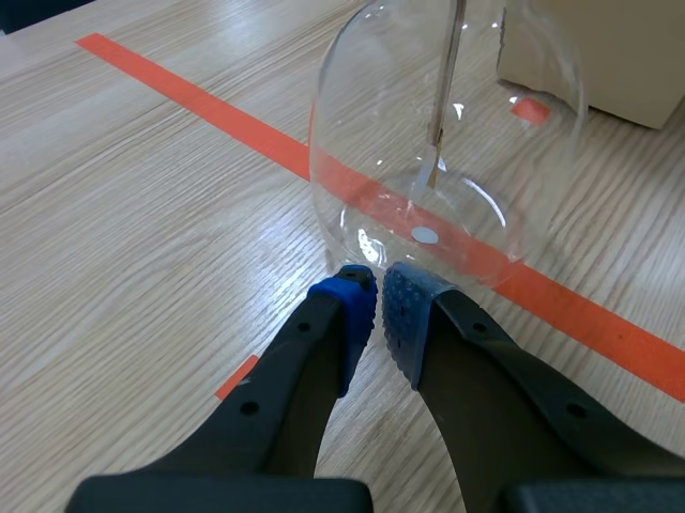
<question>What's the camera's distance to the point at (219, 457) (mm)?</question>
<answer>It's about 70 mm away.</answer>
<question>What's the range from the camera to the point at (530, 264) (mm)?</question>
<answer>Estimated at 178 mm.</answer>
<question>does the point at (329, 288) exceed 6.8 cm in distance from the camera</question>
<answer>Yep.</answer>
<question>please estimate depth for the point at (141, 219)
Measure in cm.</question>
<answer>It's 20.6 cm away.</answer>
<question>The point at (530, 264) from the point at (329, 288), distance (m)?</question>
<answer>About 0.097 m.</answer>
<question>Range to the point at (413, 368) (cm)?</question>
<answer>The camera is 13.9 cm from the point at (413, 368).</answer>
